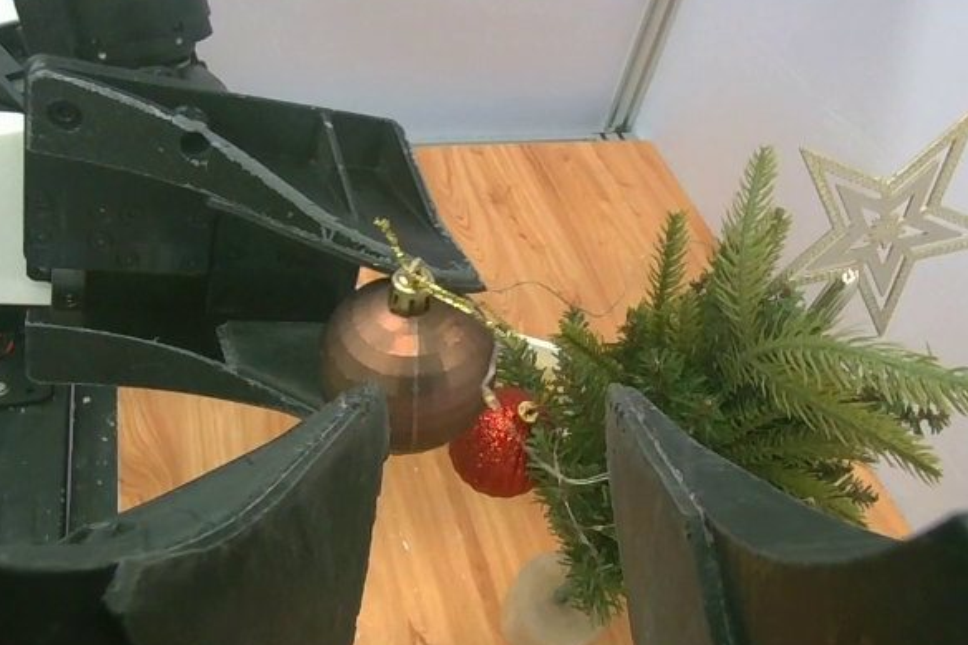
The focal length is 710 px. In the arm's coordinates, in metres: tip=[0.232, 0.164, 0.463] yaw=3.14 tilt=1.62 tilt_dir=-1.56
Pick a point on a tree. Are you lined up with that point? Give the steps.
Tree: at (813, 400)
Going straight down, the gripper lands: below the image
Gap right in the image ≈ 0.123 m
Gap up in the image ≈ 0.058 m
Image right, in the arm's axes = (cos(yaw), sin(yaw)) = (cos(3.14), sin(3.14)) = (-1.000, 0.002)
Image up, in the arm's axes = (-sin(yaw), cos(yaw)) = (-0.002, -1.000)
Move = gap right × image right + gap up × image up = 0.123 × (-1.000, 0.002) + 0.058 × (-0.002, -1.000) = (-0.123, -0.058) m
Goal = tip + move = (0.232, 0.164) + (-0.123, -0.058) = (0.109, 0.106) m
Length of the move = √((-0.123)² + (-0.058)²) = 0.136 m
Lined up (within 0.02 m)? 0.136 ≥ 0.02, so no
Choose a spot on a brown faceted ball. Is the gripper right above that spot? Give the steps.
Brown faceted ball: at (421, 354)
Going straight down, the gripper lands: below the image
Gap right in the image ≈ -0.016 m
Gap up in the image ≈ 0.021 m
Image right, in the arm's axes = (cos(yaw), sin(yaw)) = (cos(3.14), sin(3.14)) = (-1.000, 0.002)
Image up, in the arm's axes = (-sin(yaw), cos(yaw)) = (-0.002, -1.000)
Move = gap right × image right + gap up × image up = -0.016 × (-1.000, 0.002) + 0.021 × (-0.002, -1.000) = (0.016, -0.021) m
Goal = tip + move = (0.232, 0.164) + (0.016, -0.021) = (0.248, 0.143) m
Length of the move = √(0.016² + (-0.021)²) = 0.026 m
Lined up (within 0.02 m)? 0.026 ≥ 0.02, so no
